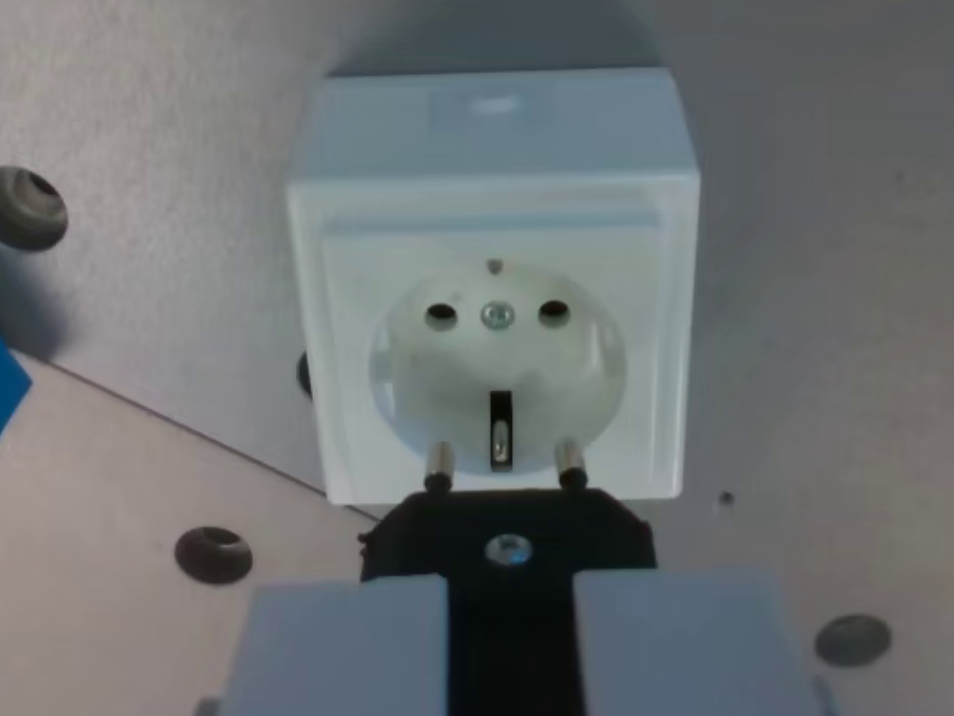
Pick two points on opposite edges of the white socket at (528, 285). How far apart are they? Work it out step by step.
Real size ~ 5.8 cm
Opposite edges: (300, 290), (691, 282)
Size in pixels = sqrt((691 - 300)**2 + (290 - 282)**2) = 391 px
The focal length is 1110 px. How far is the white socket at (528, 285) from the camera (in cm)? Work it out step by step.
Distance = focal length * real size / size in pixels = 1110 * 5.8 / 391 = 16.5 cm
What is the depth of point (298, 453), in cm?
24.2
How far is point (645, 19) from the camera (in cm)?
19.0
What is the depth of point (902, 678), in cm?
27.1
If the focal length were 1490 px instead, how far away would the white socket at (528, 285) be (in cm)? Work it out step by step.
Distance = focal length * real size / size in pixels = 1490 * 5.8 / 391 = 22.1 cm
